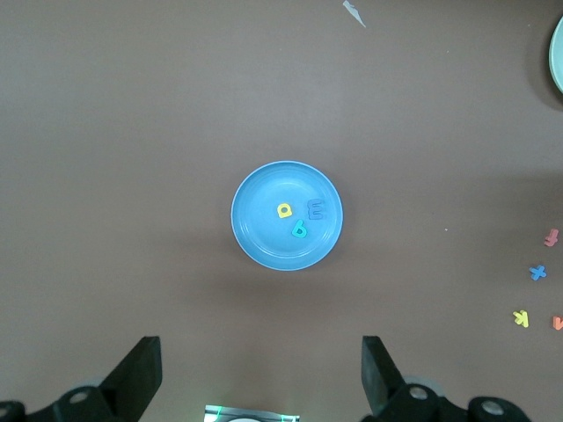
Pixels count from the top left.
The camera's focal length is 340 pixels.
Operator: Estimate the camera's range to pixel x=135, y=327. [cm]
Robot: Approximately 66.9 centimeters.
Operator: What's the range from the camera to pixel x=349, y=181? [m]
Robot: Approximately 0.617 meters.
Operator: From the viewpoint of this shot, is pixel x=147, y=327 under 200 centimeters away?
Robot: Yes.
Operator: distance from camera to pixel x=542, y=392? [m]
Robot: Approximately 0.682 meters.
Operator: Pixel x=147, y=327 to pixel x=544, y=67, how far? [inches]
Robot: Approximately 34.0 inches.
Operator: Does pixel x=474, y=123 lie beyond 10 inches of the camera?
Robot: Yes.
